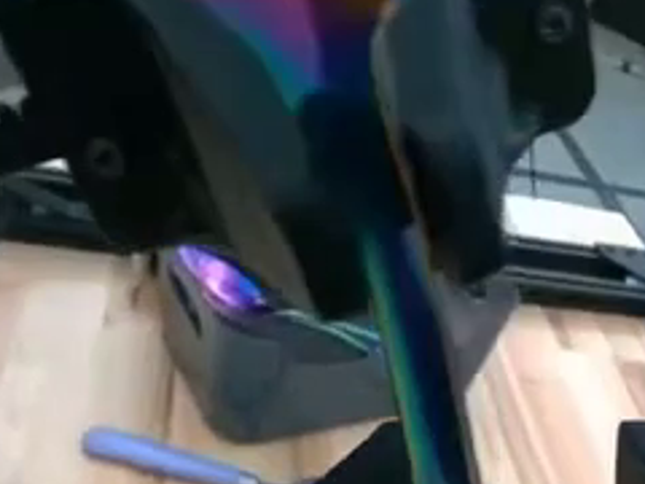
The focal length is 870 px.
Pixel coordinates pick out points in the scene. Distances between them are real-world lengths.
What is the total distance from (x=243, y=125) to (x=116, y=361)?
1.572ft

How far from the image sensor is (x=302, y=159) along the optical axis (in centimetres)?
8.3

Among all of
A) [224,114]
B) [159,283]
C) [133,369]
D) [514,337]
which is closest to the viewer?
[224,114]

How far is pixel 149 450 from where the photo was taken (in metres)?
0.476

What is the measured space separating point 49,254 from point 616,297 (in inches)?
17.26

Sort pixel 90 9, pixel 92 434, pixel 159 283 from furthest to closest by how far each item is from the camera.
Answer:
1. pixel 159 283
2. pixel 92 434
3. pixel 90 9

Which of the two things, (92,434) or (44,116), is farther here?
(92,434)

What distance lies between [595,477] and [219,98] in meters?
0.509

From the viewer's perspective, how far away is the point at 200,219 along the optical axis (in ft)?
0.429

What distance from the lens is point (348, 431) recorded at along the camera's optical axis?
0.527 meters

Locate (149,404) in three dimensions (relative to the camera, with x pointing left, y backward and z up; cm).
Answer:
(9.8, -51.8, -9.5)

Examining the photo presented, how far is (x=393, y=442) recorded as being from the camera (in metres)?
0.095

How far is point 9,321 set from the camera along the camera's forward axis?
0.557 metres

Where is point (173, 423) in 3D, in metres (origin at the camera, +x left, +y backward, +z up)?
(0.083, -0.508, -0.104)

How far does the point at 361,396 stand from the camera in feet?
1.691

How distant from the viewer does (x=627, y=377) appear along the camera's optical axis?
638 millimetres

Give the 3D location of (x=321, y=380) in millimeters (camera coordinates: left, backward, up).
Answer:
(0, -493, -78)

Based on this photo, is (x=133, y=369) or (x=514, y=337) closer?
(x=133, y=369)

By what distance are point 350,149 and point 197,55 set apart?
21 mm

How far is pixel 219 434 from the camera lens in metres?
0.506

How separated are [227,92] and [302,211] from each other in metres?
0.016

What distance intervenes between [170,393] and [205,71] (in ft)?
1.495

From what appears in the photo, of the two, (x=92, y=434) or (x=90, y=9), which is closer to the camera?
(x=90, y=9)
